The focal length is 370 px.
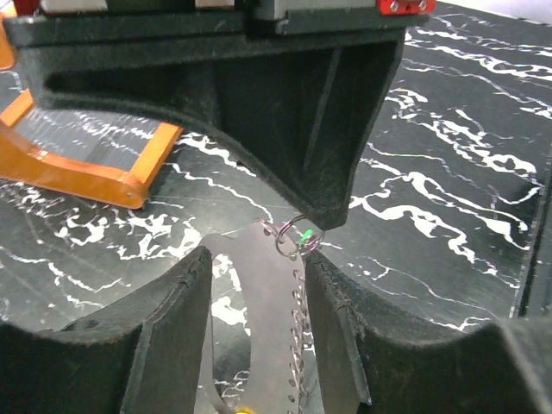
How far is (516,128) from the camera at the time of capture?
384 mm

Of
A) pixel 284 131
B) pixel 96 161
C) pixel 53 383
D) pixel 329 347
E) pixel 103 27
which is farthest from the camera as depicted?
pixel 96 161

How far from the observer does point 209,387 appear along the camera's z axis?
242mm

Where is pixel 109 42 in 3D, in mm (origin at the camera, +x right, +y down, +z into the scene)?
(-34, -33, 74)

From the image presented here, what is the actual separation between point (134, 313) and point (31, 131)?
1.259ft

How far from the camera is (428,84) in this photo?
425 millimetres

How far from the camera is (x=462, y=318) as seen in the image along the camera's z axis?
271mm

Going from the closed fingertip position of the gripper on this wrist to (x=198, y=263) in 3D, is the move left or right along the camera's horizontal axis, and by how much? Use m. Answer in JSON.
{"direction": "left", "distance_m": 0.018}

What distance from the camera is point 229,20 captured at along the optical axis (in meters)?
0.08

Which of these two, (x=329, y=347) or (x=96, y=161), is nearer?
(x=329, y=347)

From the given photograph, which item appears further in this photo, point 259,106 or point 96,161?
point 96,161

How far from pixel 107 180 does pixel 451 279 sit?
282 mm

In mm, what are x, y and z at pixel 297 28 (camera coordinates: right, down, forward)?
(5, -40, 83)

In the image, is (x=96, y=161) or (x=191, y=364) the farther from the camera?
(x=96, y=161)

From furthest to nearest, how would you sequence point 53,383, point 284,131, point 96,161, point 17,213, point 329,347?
point 96,161
point 17,213
point 284,131
point 329,347
point 53,383

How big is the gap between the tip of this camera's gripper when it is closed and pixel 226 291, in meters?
0.14

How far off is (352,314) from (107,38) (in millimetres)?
77

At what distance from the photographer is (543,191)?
338 mm

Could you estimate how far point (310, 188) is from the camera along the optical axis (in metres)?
0.14

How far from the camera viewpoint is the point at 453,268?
0.964 ft

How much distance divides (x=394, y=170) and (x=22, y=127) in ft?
1.26

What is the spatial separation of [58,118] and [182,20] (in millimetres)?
380

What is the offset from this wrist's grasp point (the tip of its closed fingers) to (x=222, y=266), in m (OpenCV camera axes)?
(-0.035, 0.028, 0.145)

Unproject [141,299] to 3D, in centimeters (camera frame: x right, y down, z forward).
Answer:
(-3.3, 2.3, 9.0)

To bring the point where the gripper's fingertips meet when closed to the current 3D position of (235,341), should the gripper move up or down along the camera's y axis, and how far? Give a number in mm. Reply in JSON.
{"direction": "down", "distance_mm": 75}

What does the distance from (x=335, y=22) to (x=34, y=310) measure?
0.29 meters

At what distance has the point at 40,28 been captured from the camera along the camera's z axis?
0.219 ft
